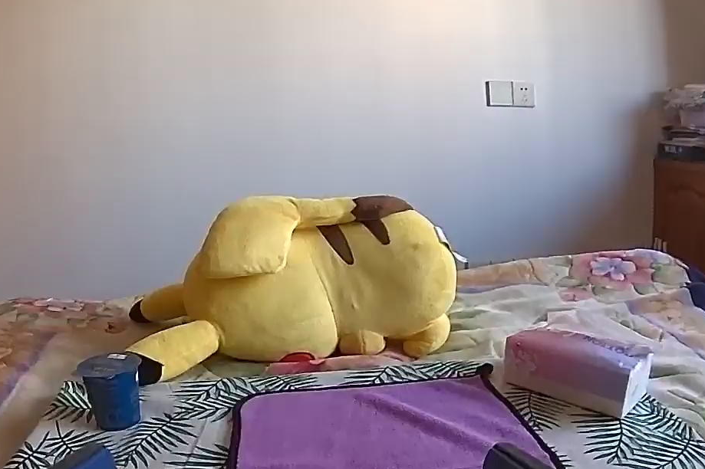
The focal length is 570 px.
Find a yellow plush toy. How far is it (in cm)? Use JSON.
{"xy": [321, 277], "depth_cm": 77.5}
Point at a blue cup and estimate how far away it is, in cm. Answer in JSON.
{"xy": [110, 391], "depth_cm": 55.0}
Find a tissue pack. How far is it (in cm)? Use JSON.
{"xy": [578, 372], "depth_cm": 54.9}
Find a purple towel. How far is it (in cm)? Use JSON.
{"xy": [375, 453], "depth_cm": 49.7}
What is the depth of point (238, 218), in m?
0.753
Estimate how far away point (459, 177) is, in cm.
175.8
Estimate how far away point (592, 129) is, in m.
1.705
